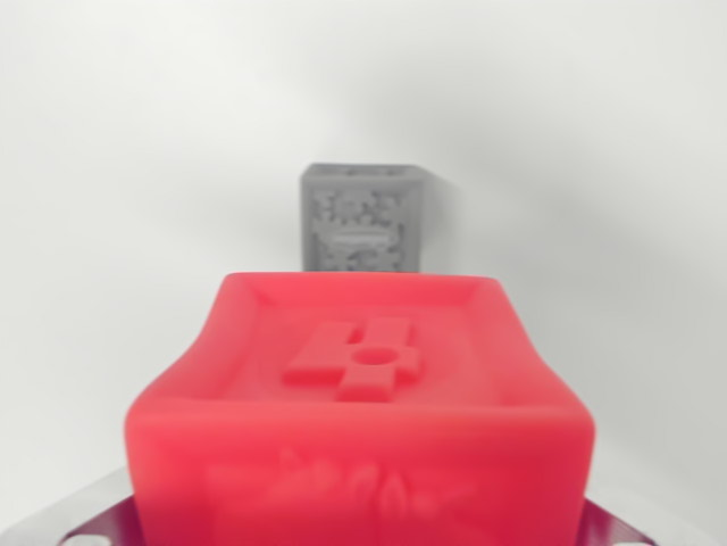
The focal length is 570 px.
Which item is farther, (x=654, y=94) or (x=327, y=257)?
(x=654, y=94)

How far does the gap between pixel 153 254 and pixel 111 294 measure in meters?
0.034

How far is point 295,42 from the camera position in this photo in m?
0.287

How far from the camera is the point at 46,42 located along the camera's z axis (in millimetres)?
287

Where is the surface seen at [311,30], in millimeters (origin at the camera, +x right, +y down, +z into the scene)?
(-30, -121, 286)

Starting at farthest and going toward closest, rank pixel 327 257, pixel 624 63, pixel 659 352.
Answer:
1. pixel 659 352
2. pixel 624 63
3. pixel 327 257

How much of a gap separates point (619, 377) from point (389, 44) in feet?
0.739

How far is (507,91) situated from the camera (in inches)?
11.54

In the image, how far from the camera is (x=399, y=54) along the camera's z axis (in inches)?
11.36

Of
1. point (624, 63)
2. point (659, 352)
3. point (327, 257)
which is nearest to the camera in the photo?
point (327, 257)

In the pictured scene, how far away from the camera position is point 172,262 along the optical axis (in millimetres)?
318

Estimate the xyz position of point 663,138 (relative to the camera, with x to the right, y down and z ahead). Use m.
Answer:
(0.150, -0.071, 0.299)

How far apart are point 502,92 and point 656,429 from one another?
21.8 cm

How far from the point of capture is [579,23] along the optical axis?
0.284 m

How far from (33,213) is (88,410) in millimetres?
118

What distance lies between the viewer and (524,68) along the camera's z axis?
290 mm

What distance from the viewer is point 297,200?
308 millimetres

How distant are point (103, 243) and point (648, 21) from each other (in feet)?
0.993

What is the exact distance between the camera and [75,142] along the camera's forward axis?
0.985ft

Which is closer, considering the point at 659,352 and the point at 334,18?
the point at 334,18

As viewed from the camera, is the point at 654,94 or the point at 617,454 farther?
the point at 617,454

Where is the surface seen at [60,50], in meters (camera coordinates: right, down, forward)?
(-0.155, -0.112, 0.288)

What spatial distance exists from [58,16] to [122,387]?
200 mm
